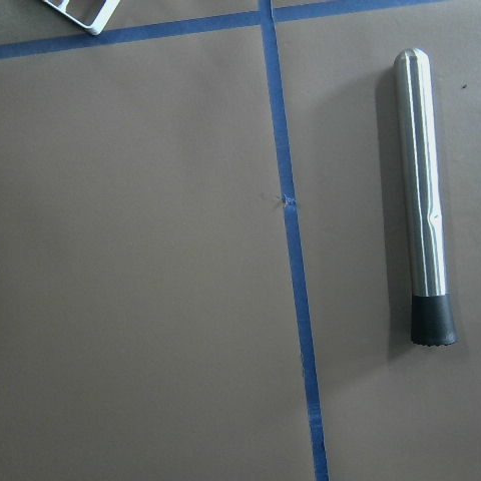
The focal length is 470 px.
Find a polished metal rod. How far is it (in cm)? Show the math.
Pixel: (433, 325)
Opposite edges: (415, 48), (434, 345)
Size in pixels = √((434 - 415)² + (345 - 48)²) = 298 px
True size ≈ 20.8 cm
Distance = focal length × true size / size in pixels = 470 × 20.8 / 298 = 32.8 cm
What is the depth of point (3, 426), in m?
0.358
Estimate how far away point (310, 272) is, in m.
0.350
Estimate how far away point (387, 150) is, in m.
0.343
